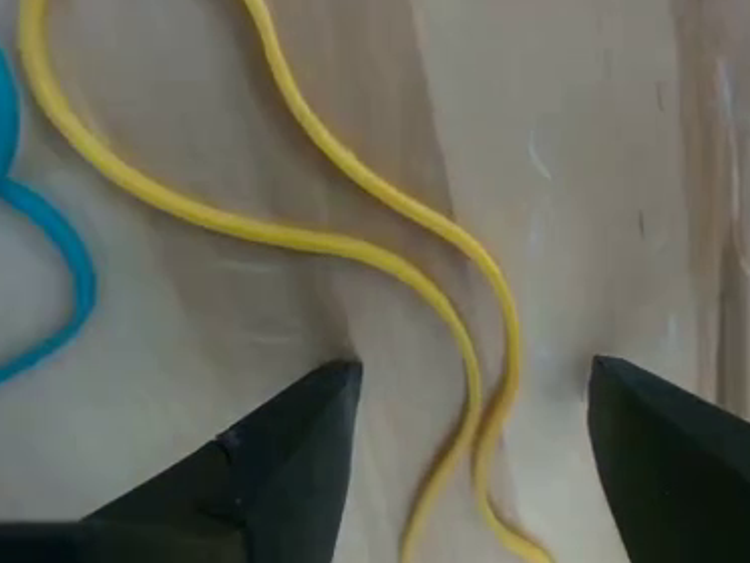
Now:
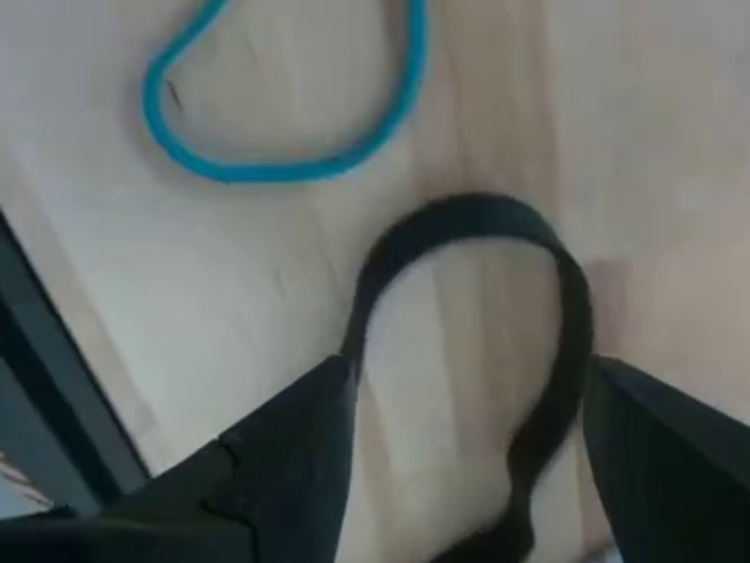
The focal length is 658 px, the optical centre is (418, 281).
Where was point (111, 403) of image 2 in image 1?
out of view
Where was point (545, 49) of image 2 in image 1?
out of view
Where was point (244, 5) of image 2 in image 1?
out of view
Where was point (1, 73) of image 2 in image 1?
out of view
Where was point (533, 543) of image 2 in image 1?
out of view
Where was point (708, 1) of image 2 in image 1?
out of view
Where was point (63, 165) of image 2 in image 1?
out of view
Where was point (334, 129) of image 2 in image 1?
out of view
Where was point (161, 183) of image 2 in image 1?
out of view
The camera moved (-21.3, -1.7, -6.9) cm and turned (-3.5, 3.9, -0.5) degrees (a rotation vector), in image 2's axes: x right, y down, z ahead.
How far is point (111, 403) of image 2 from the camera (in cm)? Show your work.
Same point in image 1: out of view, so can't triangulate
Depth ≈ 13.8 cm
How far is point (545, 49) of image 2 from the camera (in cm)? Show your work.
Same point in image 1: out of view, so can't triangulate
Depth ≈ 11.0 cm
